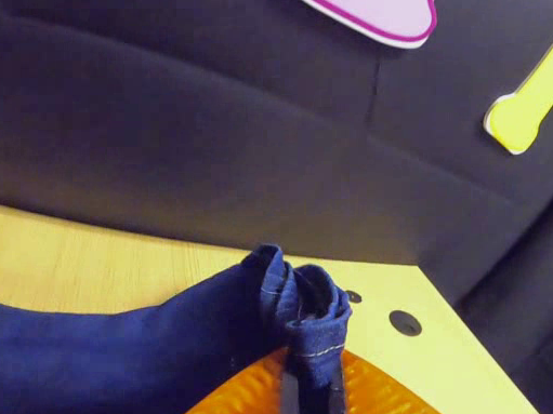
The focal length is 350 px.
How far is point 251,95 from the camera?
0.26 m

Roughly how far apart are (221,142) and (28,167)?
0.19 m

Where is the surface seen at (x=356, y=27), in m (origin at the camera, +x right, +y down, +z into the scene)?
(0.057, -0.154, 0.223)

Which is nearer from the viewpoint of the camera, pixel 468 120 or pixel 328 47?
pixel 328 47

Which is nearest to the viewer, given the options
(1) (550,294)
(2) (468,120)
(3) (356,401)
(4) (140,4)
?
(3) (356,401)

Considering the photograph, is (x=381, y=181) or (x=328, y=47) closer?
(x=328, y=47)

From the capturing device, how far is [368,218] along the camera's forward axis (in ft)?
1.40

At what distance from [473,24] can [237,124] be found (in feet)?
0.80

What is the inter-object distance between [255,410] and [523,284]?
0.78 meters

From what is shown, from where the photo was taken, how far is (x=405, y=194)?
0.40m

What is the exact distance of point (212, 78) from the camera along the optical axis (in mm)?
237

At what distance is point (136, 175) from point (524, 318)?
835 millimetres

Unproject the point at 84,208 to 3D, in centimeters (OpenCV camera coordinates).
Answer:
(-19.8, 0.3, 31.8)

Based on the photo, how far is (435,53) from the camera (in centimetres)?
25.6

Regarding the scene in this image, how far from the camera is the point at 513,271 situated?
63.1cm

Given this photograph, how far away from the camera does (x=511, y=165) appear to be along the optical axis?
40.7cm

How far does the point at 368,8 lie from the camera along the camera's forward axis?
21.2 cm

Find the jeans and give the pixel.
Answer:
(55, 375)
